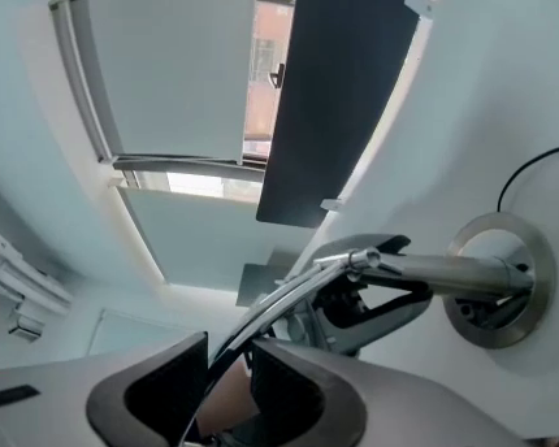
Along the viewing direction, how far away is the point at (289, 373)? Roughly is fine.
7 cm
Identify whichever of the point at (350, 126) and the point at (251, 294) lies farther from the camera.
the point at (251, 294)
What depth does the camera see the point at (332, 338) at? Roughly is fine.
16 cm
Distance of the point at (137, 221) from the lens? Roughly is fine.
99 cm
